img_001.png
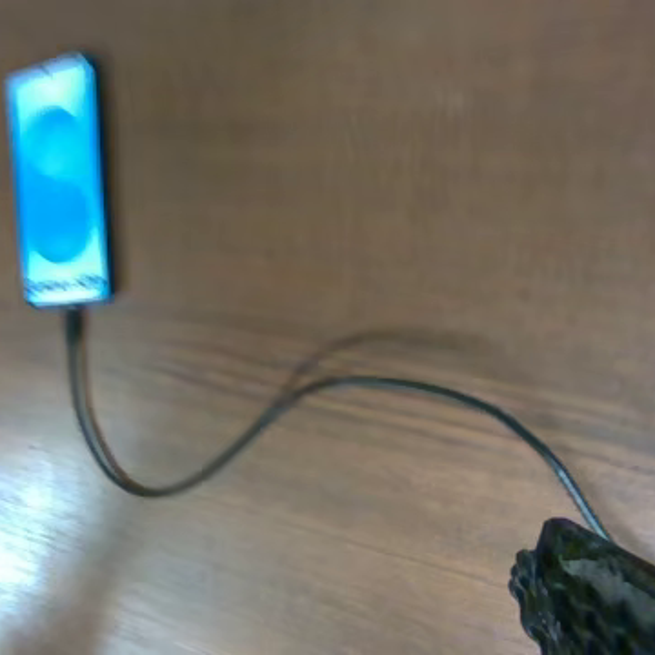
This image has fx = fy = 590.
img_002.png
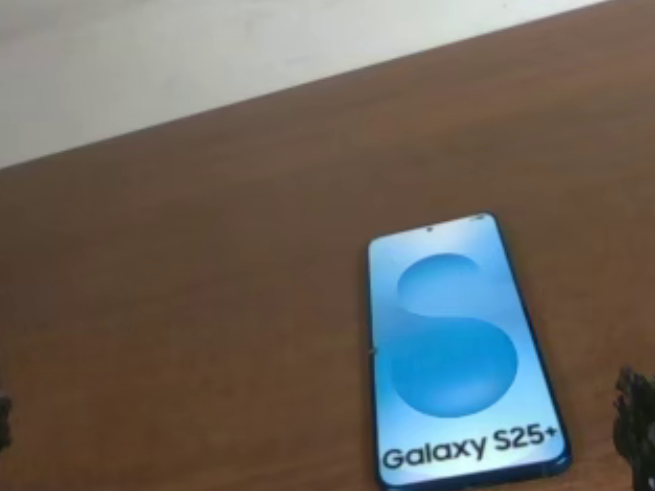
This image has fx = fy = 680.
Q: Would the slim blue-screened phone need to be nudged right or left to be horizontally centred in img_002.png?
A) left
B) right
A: A
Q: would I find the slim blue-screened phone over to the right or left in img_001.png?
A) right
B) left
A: B
